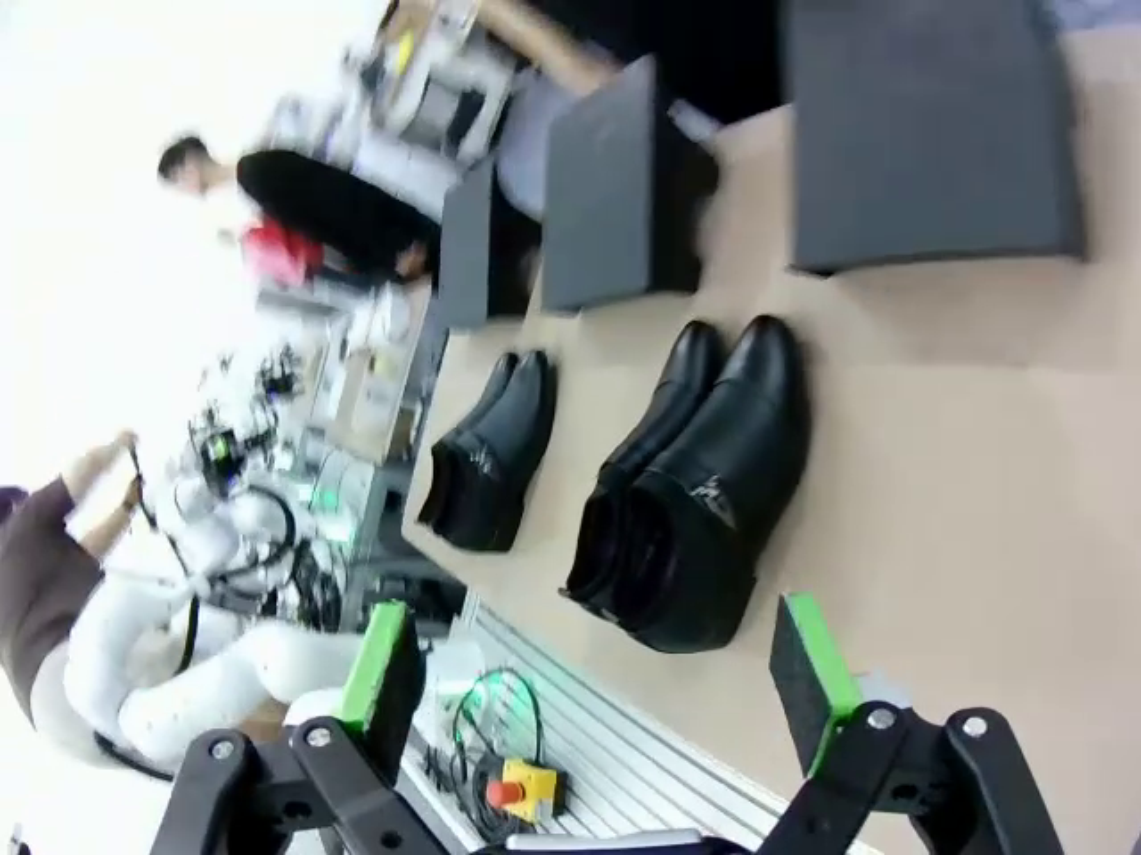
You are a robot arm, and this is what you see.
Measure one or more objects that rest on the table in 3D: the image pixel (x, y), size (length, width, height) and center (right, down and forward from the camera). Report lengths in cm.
1. black leather shoe: [706, 508], [25.8, 6.8, 9.5], [11.5, 3.9, 47.0] cm

